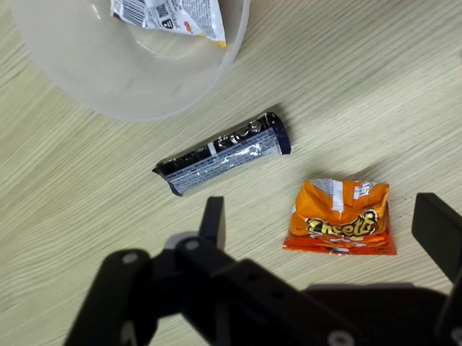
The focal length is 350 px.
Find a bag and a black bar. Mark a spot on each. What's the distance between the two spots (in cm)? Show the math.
Bag: at (341, 219), depth: about 33.7 cm
Black bar: at (225, 153), depth: about 36.3 cm
Gap across the image: about 13.0 cm
Depth gap = 36.3 - 33.7 = 2.6 cm
Total distance = sqrt(gap across the image^2 + depth gap^2) = sqrt(13.0^2 + 2.6^2) = 13.3 cm
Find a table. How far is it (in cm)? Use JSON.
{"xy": [48, 216], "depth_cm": 47.6}
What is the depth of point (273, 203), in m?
0.395
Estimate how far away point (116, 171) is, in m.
0.427
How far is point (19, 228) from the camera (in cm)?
49.7
